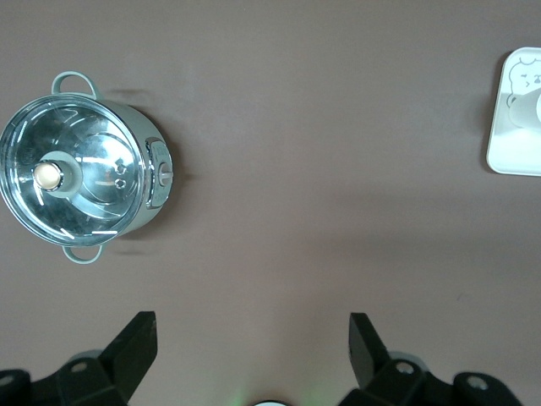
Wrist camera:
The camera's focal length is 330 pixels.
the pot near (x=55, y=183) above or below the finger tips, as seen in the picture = above
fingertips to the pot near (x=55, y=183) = 0.429 m
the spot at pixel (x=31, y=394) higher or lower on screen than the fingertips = lower
